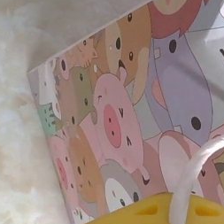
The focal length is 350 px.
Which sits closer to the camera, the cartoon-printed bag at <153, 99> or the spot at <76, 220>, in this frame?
cartoon-printed bag at <153, 99>
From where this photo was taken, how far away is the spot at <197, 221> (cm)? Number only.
7.5
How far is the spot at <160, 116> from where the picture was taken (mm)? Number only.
161
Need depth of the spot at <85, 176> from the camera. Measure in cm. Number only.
27.5
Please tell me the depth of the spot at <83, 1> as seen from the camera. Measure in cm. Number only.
39.4
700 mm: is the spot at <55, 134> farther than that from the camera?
No
